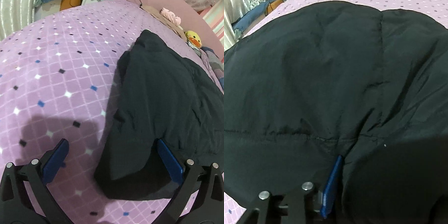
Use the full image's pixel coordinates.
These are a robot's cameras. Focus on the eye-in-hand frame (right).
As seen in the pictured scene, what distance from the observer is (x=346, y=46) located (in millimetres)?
148

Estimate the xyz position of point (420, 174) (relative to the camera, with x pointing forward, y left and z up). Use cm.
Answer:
(6.9, -4.5, -3.5)

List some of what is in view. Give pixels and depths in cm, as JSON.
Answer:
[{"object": "jacket", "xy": [344, 67], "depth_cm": 14.1}]

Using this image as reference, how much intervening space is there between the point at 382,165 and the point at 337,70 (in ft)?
0.312

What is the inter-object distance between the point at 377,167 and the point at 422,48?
4.32 inches

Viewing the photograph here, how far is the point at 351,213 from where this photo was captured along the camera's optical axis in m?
0.084

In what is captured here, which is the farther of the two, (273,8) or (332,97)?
(273,8)

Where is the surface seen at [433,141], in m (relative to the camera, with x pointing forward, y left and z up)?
(0.073, -0.055, -0.017)

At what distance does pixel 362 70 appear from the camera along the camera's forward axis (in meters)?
0.133

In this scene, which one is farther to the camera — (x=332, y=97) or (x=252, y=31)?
(x=252, y=31)

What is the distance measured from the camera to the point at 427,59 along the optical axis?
0.371 ft

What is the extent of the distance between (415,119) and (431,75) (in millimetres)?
42

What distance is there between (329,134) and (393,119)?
53 millimetres

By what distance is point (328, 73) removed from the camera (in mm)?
144

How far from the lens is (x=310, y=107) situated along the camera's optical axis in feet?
0.453

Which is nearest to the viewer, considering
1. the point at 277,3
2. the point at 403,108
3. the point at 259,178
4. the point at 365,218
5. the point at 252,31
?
the point at 365,218

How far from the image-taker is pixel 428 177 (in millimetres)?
67

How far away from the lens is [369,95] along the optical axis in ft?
0.406
